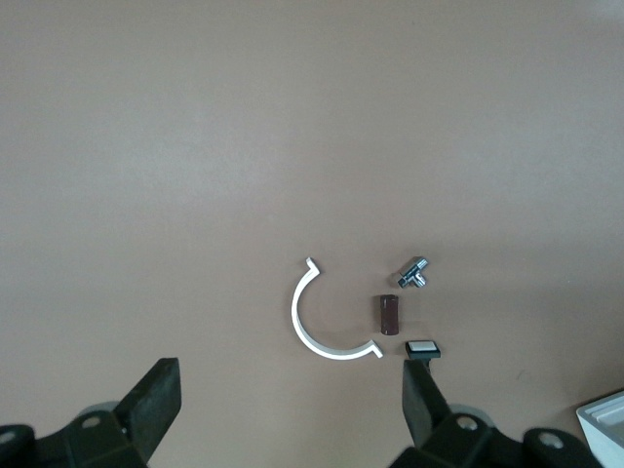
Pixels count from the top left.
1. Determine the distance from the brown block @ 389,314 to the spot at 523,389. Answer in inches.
Approximately 10.8 inches
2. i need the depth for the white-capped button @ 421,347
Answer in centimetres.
Approximately 61.3 centimetres
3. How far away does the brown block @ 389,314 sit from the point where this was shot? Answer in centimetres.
Approximately 60.9 centimetres
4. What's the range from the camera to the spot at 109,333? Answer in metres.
Approximately 0.639 metres
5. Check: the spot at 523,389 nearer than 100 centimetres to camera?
Yep
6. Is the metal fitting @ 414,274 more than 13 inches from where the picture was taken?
Yep
